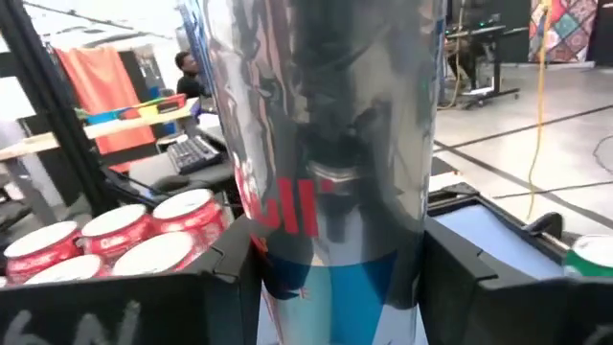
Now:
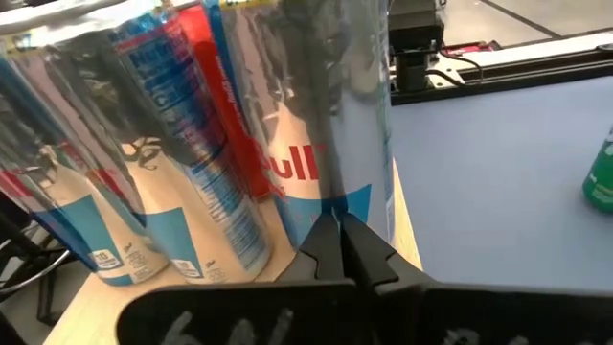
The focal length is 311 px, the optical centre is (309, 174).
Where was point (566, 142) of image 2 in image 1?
hidden
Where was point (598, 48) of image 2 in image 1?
[442, 189]
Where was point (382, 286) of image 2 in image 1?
on the gripper
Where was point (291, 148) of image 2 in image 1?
moved
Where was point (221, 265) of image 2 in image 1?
out of view
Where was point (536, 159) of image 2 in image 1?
hidden
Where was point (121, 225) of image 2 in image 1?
out of view
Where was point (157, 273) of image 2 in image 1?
out of view
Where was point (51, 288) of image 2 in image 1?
out of view
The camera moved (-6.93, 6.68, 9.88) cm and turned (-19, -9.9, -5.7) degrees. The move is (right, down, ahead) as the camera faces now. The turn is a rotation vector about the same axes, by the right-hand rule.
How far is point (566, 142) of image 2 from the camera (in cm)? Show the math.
Same point in image 1: hidden, so can't triangulate
Depth ≈ 40.2 cm
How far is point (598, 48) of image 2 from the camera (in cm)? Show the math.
Same point in image 1: (442, 189)
Lens distortion: small
Without the rotation = (442, 189) rotated by (19, 9.9, 5.7) degrees = (521, 98)
Parallax in x = 521 − 598 = -77 px
Pixels from centre = 521 − 309 = 212 px
Depth = (focal length × move right − pixels from centre × move ahead) / parallax = (311 × (-6.93) − 212 × 9.88) / (-77) = (-2155.23 − 2094.56) / (-77) = -4249.79 / (-77) = 55.2 cm
